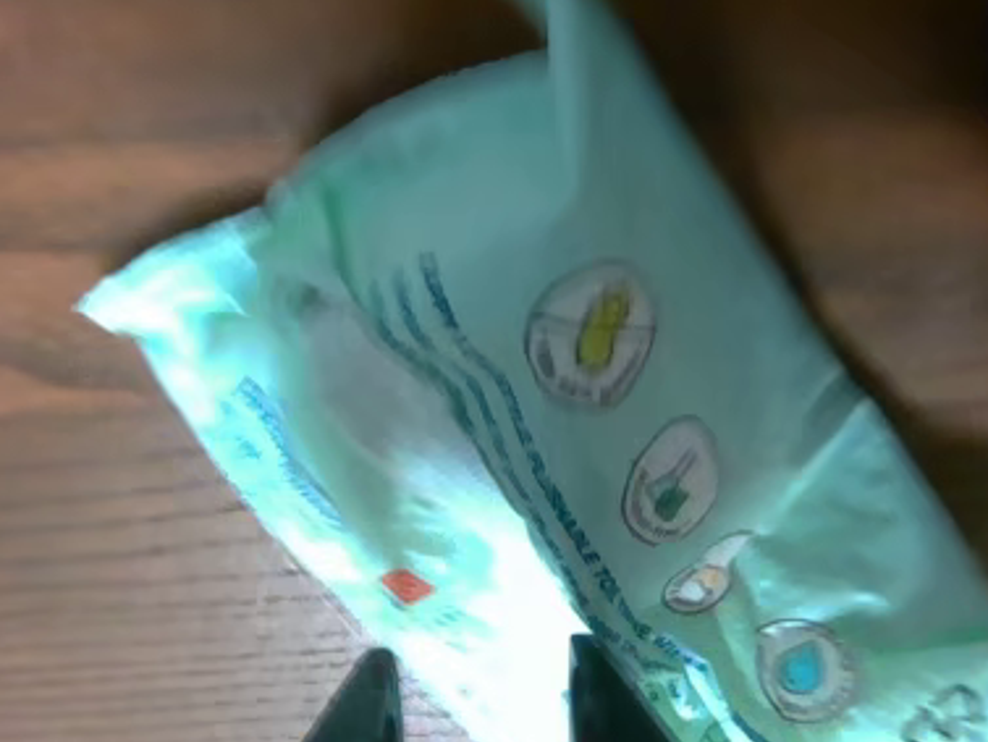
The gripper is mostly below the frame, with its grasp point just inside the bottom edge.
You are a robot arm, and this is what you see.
Prompt: How much space is there between your fingertips and the pale green wipes pack at (627, 436) in centimetres?
Response: Approximately 3.7 centimeters

